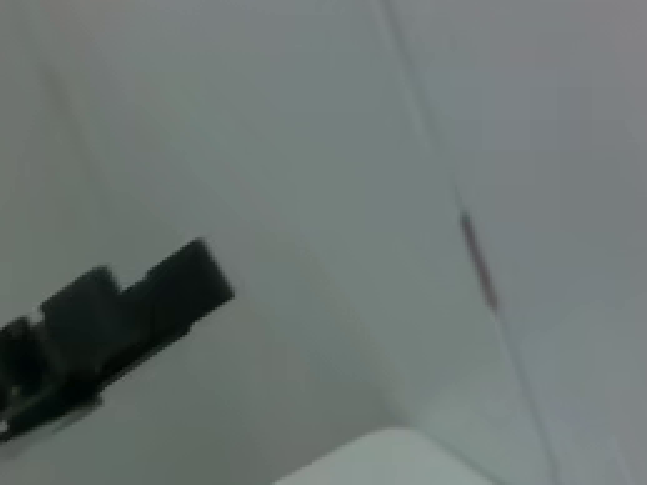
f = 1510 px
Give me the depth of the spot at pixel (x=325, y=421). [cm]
about 92.0 cm
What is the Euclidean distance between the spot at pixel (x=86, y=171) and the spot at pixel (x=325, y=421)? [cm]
about 28.6 cm
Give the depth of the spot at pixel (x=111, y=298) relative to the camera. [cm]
about 36.1 cm
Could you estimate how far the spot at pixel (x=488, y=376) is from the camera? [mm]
about 657 mm
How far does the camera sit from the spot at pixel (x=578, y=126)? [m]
about 0.485 m
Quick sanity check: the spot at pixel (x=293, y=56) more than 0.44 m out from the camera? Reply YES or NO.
YES
